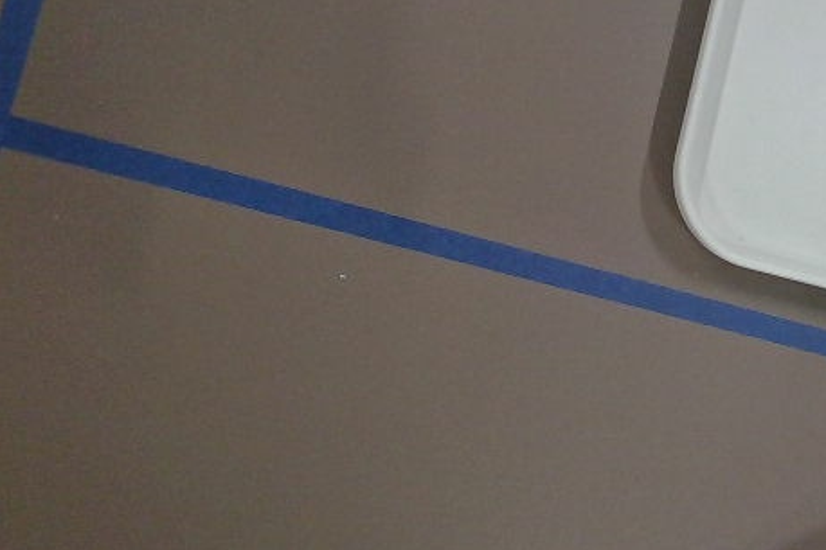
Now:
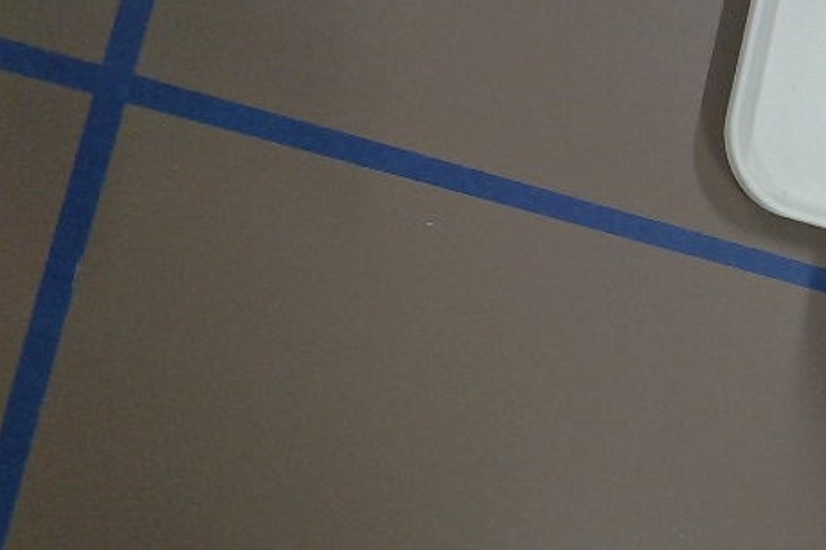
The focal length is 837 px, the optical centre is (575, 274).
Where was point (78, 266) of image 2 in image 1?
out of view
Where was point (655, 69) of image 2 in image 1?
[598, 102]
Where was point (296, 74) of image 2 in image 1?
[192, 113]
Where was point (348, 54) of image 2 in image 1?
[251, 90]
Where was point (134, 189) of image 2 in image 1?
[9, 242]
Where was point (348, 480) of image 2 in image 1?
out of view
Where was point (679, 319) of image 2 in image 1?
[622, 376]
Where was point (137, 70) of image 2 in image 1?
[14, 113]
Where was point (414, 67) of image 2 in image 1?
[326, 103]
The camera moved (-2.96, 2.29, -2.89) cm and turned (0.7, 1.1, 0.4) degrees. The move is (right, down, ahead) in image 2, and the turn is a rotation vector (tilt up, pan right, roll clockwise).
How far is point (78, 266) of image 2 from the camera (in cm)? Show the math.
In image 1: out of view, so can't triangulate
Depth by eye ≈ 27.5 cm
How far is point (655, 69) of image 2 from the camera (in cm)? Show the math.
In image 1: (598, 102)
Lens distortion: small
Without the rotation = (598, 102) rotated by (-0.7, -1.1, -0.4) degrees = (581, 113)
Disparity in x = 581 - 655 = -74 px
Pixels from centre = 581 - 575 = 6 px
Depth = (focal length · move right - pixels from centre · move ahead) / disparity = (837 · (-2.96) - 6 · (-2.89)) / (-74) = (-2477.52 - (-17.34)) / (-74) = -2460.18 / (-74) = 33.2 cm
